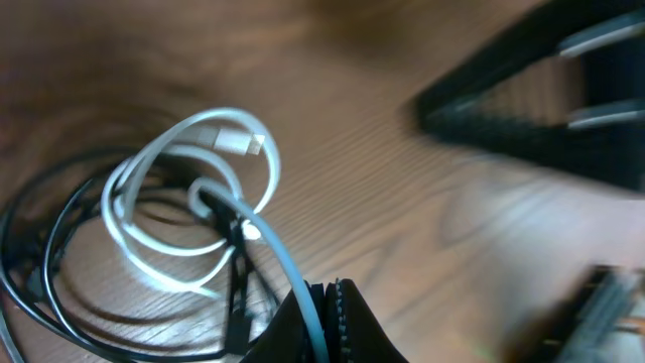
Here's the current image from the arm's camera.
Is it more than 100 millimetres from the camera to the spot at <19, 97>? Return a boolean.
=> true
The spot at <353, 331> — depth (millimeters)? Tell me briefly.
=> Around 65 millimetres.
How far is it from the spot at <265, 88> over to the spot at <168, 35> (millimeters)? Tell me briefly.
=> My estimate is 72 millimetres.
